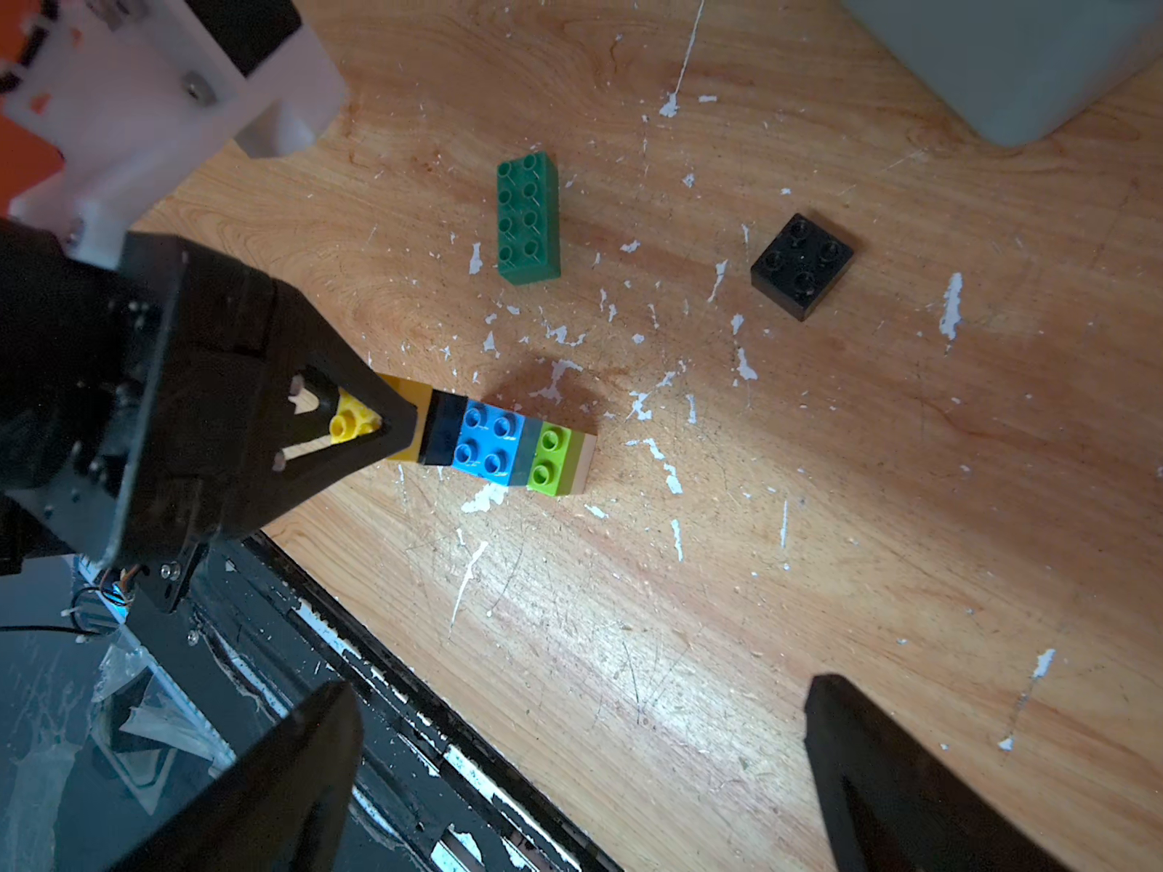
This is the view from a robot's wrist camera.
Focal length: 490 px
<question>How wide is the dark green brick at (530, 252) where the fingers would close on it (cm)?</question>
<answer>About 3.5 centimeters across.</answer>
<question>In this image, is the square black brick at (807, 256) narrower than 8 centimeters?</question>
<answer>yes</answer>
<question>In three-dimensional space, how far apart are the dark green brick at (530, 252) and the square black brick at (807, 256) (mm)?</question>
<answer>I get 143 millimeters.</answer>
